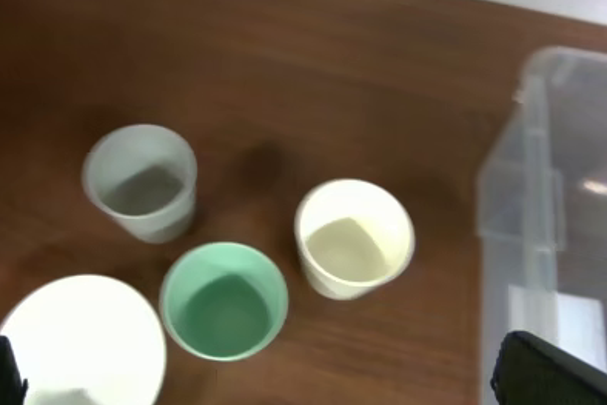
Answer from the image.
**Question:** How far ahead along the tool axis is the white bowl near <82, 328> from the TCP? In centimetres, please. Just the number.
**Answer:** 22.5

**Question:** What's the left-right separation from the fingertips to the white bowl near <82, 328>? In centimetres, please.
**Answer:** 13.9 to the left

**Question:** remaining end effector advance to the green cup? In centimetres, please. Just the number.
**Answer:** 24.5

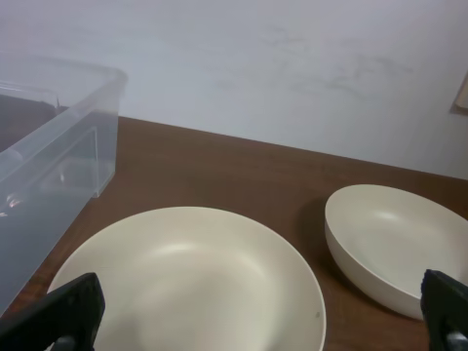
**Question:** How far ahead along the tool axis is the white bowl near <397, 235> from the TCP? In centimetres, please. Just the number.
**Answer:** 28.5

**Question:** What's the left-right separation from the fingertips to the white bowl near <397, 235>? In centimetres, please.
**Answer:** 19.2 to the right

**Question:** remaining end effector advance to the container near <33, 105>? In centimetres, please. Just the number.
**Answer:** 33.6

